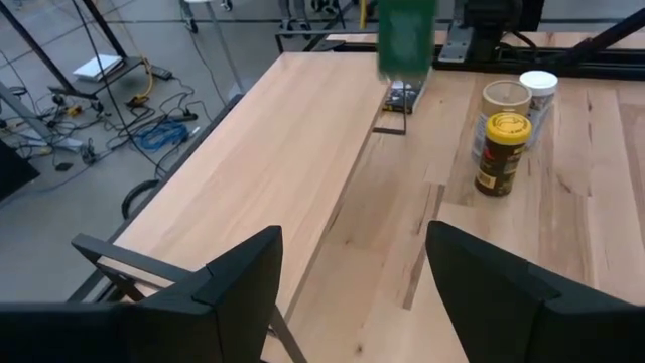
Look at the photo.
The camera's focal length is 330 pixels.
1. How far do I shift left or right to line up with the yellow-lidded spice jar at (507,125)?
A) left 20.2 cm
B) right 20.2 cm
B
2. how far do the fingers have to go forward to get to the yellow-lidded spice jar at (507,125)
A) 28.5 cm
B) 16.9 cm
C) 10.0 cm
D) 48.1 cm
A
